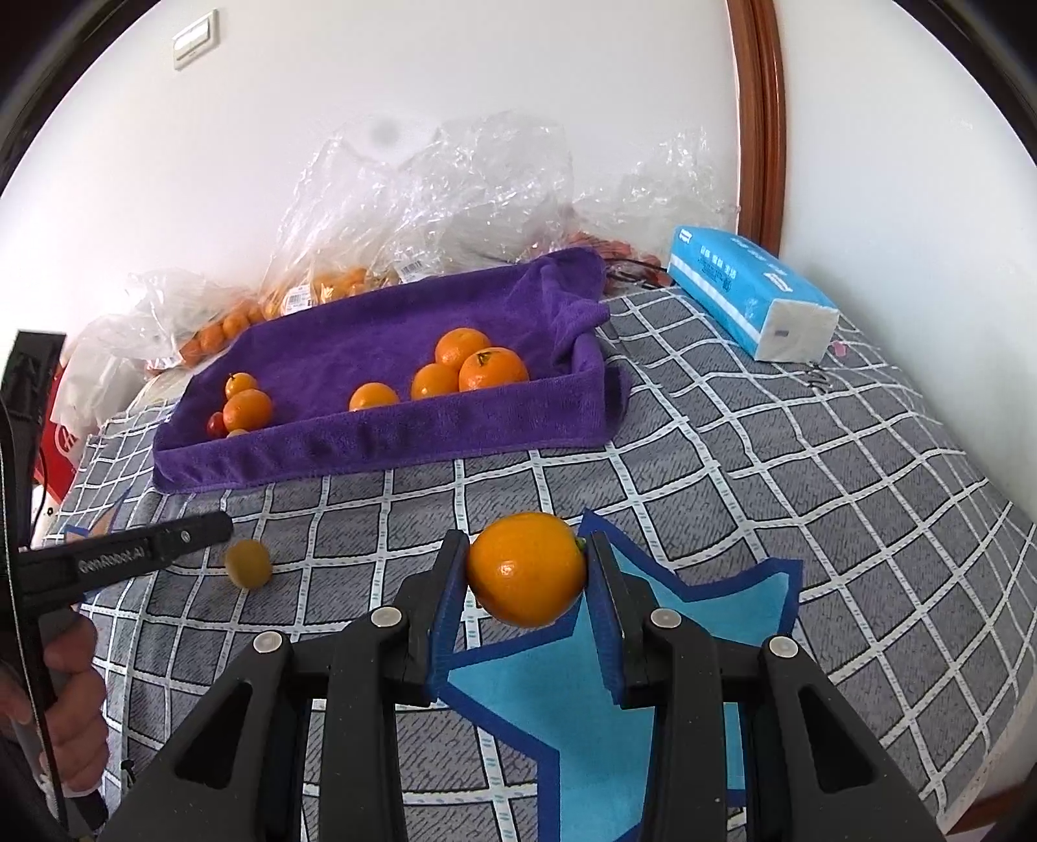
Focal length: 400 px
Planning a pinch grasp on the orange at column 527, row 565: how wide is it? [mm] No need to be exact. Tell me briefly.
Close to 31 mm.
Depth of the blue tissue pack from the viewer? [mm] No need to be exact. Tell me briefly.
228 mm or so.
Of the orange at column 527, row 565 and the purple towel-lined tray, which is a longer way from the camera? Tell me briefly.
The purple towel-lined tray, by depth.
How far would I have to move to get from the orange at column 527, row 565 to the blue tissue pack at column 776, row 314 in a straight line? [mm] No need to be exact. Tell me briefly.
The distance is about 247 mm.
